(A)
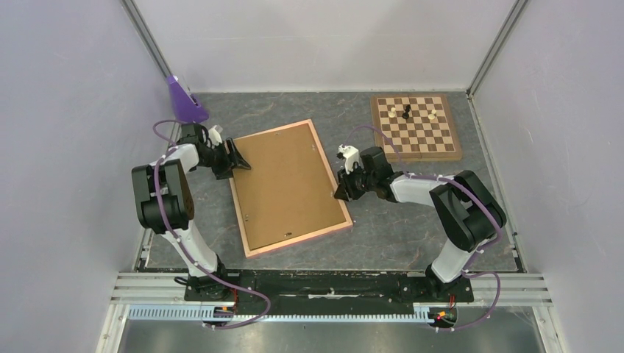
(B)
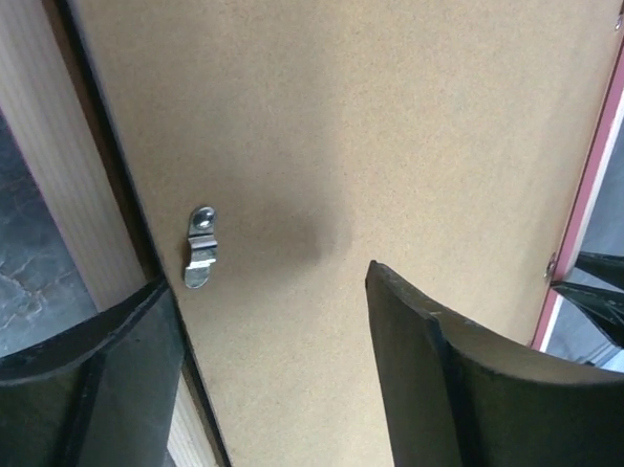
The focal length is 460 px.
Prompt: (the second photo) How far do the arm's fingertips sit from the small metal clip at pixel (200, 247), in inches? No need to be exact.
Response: 1

